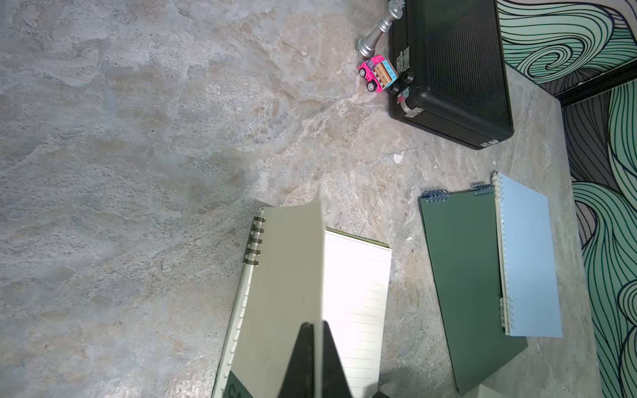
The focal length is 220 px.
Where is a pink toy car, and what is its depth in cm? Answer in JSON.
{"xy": [377, 71], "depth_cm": 30.9}
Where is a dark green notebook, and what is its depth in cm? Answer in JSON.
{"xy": [459, 216], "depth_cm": 36.5}
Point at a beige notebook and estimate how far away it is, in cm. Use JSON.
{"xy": [346, 271], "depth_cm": 27.2}
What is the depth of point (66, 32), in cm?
20.2
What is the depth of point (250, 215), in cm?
23.9
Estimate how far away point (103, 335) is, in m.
0.178
